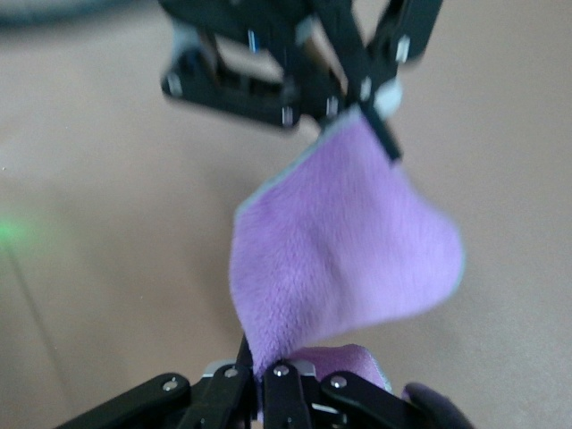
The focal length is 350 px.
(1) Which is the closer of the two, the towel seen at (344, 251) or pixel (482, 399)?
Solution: the towel seen at (344, 251)
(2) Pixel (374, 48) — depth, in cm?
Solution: 17.7 centimeters
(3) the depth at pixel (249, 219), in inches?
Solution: 6.9 inches
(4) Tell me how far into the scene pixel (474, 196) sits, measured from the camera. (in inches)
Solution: 14.8 inches
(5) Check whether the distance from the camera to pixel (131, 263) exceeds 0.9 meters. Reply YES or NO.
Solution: NO
